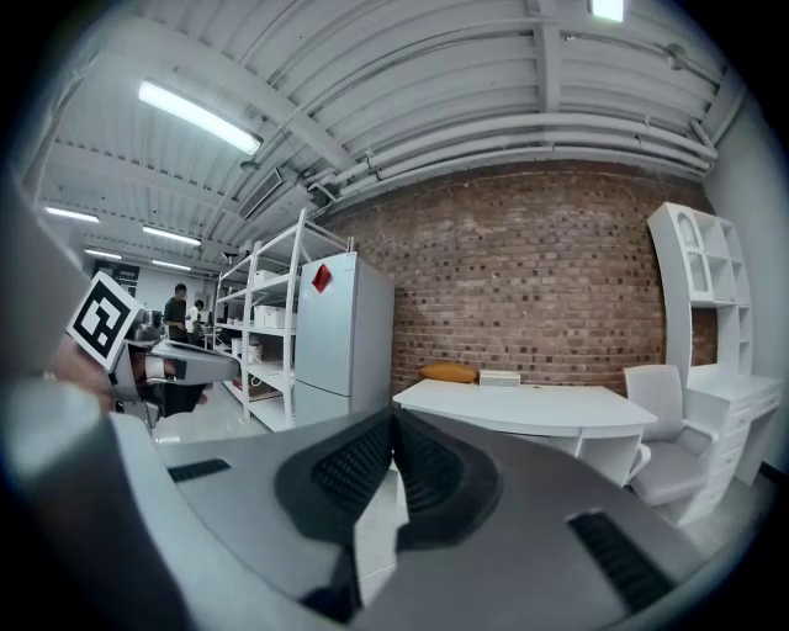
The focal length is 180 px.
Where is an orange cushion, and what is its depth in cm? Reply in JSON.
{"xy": [459, 374], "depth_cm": 114.2}
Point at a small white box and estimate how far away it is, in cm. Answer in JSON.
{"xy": [488, 377], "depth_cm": 105.4}
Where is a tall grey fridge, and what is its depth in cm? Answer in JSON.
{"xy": [347, 306], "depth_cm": 103.8}
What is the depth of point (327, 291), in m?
1.116
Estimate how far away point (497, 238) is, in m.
1.260
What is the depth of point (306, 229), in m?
1.374
